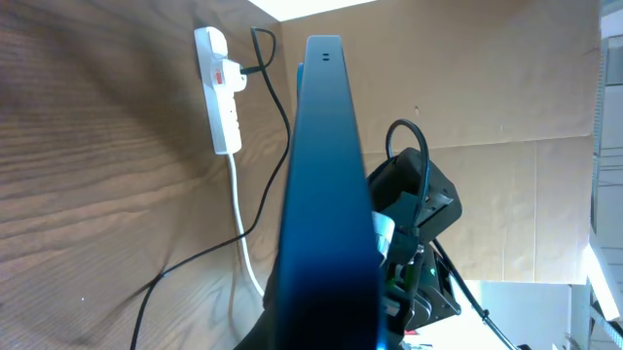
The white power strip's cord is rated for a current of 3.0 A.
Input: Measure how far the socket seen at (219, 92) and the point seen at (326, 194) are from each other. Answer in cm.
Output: distance from the socket seen at (219, 92) to the point seen at (326, 194) is roughly 49.9 centimetres
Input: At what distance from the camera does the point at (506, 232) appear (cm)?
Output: The depth of the point at (506, 232) is 90.9 centimetres.
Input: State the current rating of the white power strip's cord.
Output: The cord is rated for 3.0 A.
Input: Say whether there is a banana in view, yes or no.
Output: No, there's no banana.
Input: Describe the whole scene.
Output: A long dark blue object rises through the middle of a wide, distorted view, with black mechanical parts and cables to its right. On the left is a brown wood-grain surface with a white power strip and a black cable trailing across it. Beige panels fill much of the background, with a brighter area at the lower right.
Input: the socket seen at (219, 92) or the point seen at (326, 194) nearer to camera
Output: Of the socket seen at (219, 92) and the point seen at (326, 194), nearest the camera position is the point seen at (326, 194).
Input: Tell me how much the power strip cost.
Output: The photo can't show its price.
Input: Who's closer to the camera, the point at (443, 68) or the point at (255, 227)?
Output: Depth-wise, of the point at (443, 68) and the point at (255, 227), the nearer is the point at (255, 227).
